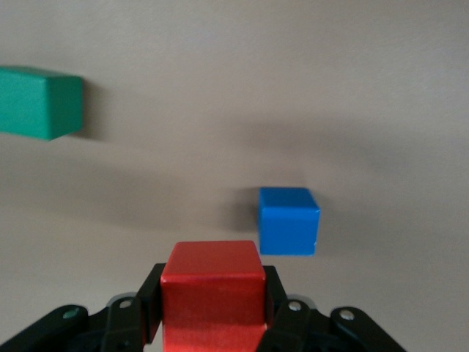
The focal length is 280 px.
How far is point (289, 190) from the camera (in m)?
0.28
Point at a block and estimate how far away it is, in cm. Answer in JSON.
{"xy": [41, 100], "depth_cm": 20.8}
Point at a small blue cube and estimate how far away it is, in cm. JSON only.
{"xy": [289, 210], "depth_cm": 24.1}
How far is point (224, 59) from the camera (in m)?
0.24
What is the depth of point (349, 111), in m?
0.26
